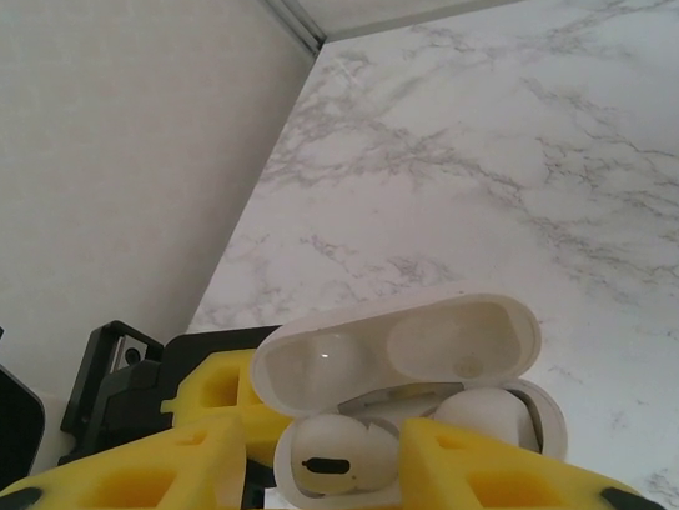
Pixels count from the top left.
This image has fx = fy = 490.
i need the depth for the spot at (363, 20)
[centimeters] Number only. -> 75
How much extra depth does the spot at (303, 161) have over the spot at (351, 343), in centimeters? Number only. -> 58
what depth is the charging case located at (401, 353) at
[centimeters] Number only. -> 10
